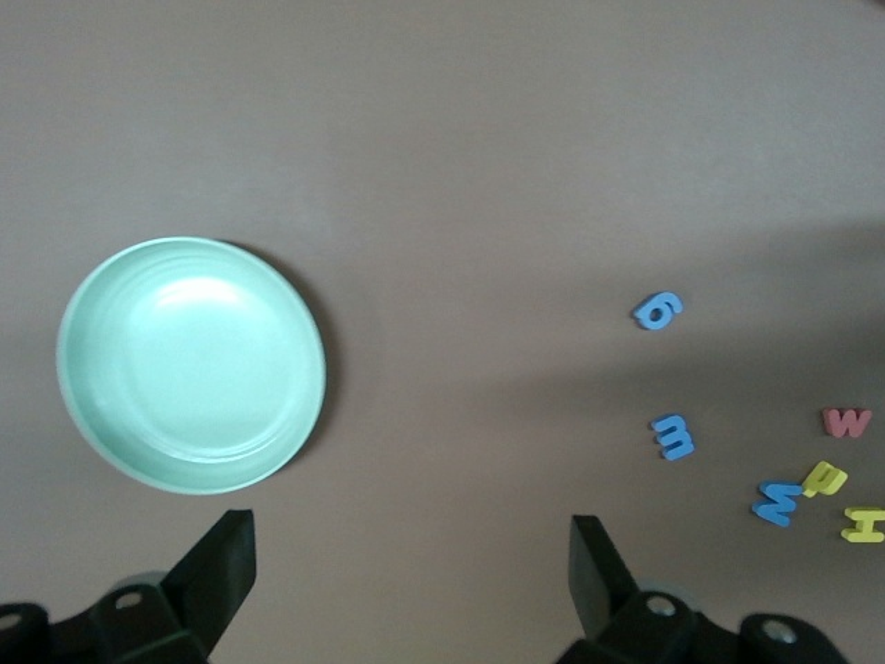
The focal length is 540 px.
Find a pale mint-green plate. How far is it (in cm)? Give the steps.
Location: (191, 363)
Opposite edges: (57, 365), (324, 365)
Size in the image = 324 - 57 = 267 px
Real size ≈ 19.9 cm
Depth = focal length * real size / size in the image = 540 * 19.9 / 267 = 40.2 cm
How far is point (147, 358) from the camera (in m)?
0.423
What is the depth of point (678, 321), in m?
0.432
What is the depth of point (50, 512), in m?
0.446
